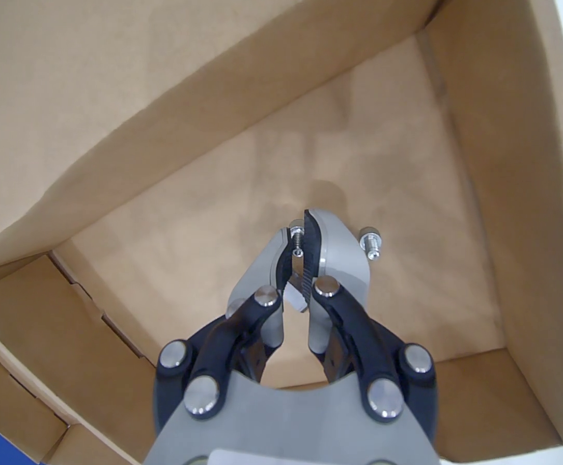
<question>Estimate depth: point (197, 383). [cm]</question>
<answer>6.1 cm.</answer>
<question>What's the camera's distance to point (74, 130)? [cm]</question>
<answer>That's 8.6 cm.</answer>
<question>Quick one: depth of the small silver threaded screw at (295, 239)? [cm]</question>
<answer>Around 12.6 cm.</answer>
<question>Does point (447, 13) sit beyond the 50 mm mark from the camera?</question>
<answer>Yes</answer>
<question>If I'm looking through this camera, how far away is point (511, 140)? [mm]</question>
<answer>That's 77 mm.</answer>
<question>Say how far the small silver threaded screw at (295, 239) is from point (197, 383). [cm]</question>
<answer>My estimate is 7.9 cm.</answer>
